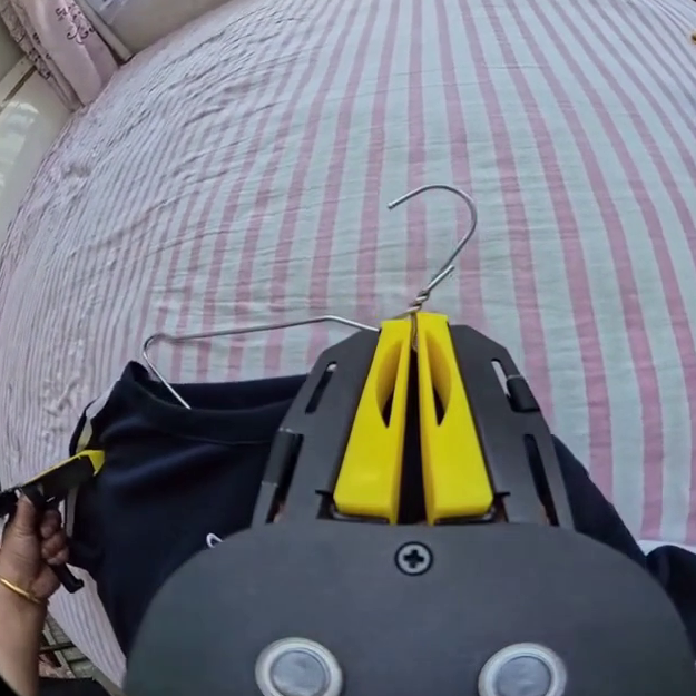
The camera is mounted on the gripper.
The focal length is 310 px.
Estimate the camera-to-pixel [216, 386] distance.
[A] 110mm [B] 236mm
B

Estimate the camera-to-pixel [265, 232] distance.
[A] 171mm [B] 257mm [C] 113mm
B

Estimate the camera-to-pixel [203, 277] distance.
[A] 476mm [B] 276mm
B

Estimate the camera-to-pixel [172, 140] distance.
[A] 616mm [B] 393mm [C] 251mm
B

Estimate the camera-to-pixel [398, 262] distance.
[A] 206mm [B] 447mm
A

